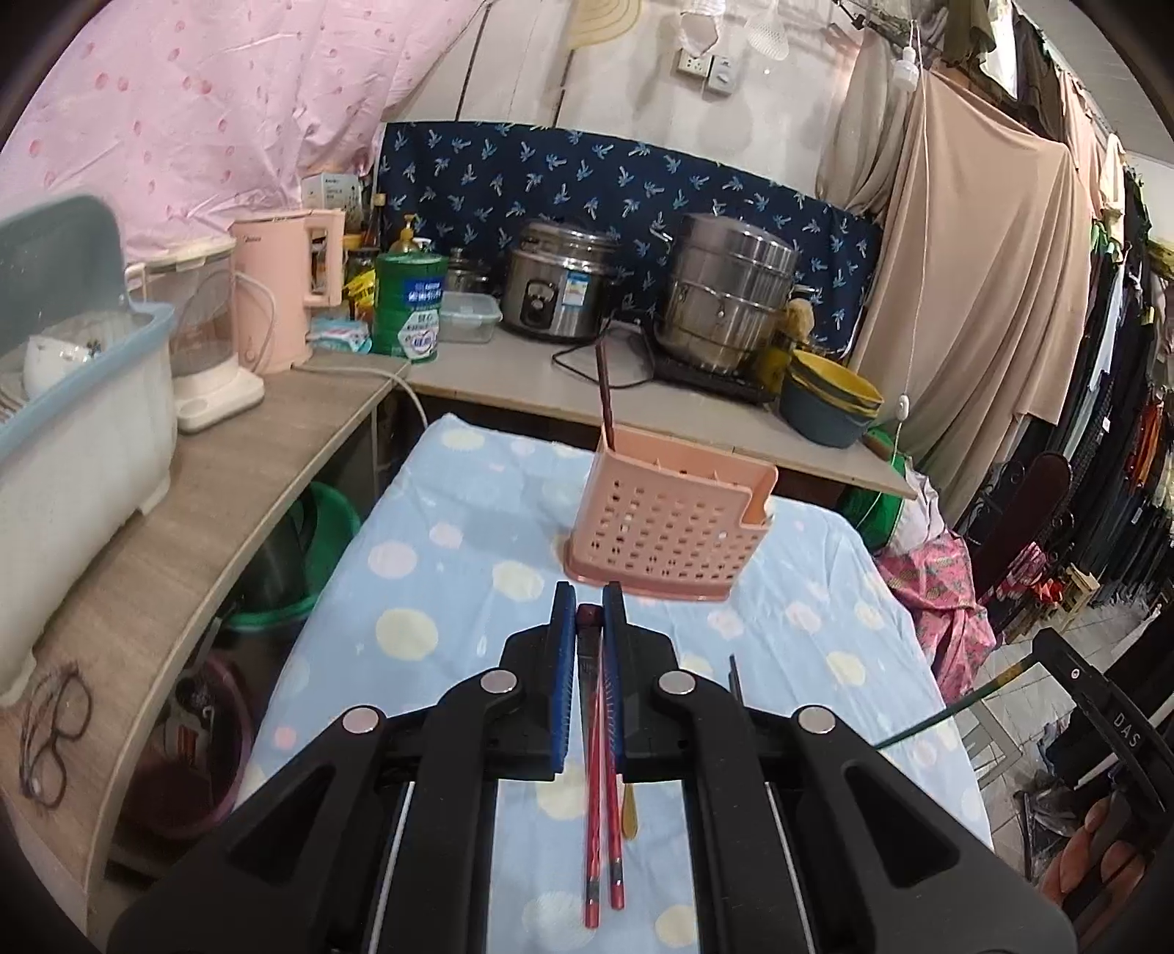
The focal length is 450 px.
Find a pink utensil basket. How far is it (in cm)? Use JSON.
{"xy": [670, 521], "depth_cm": 40.0}
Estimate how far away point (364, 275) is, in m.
0.861
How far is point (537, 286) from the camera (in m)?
0.886
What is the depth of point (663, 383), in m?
0.925
